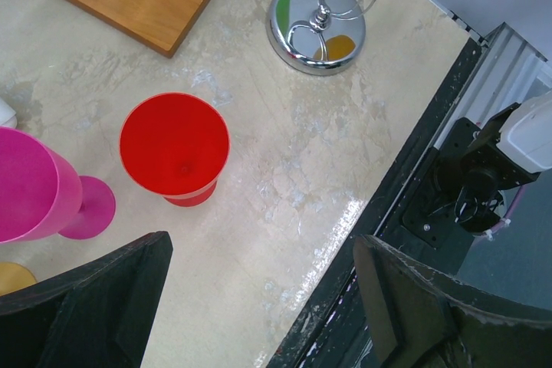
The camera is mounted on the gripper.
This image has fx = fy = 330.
Prompt: Pulling a string tight with the red cup at (175, 143) as the anchor and the pink cup at (21, 198) as the far end, which way does it stretch in the image, left or right?
A) right B) left
Response: B

Prompt: An instruction says 'move ___ from the pink cup at (21, 198) to reach the red cup at (175, 143)' in the camera's view. Which word would make it wrong, left or right?
A) left B) right
Response: A

